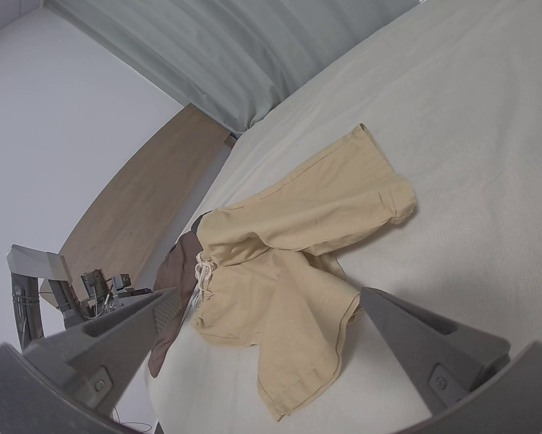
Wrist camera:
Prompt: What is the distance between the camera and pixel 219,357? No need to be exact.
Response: 0.28 meters

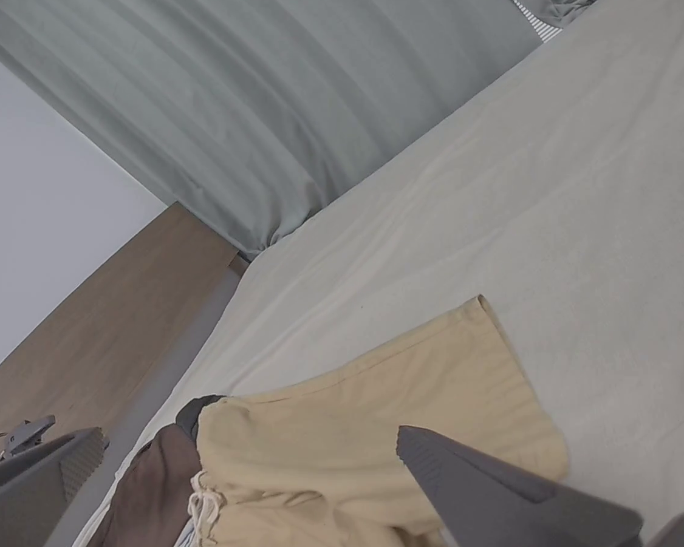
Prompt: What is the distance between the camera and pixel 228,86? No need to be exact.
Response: 0.97 meters

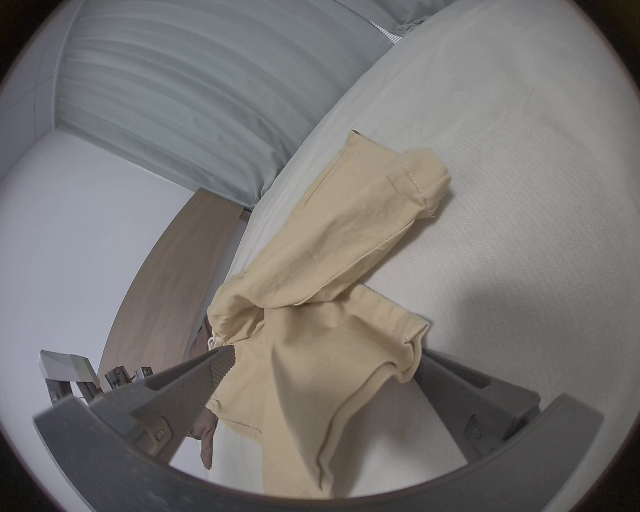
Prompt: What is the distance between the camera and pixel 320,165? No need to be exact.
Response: 0.36 meters

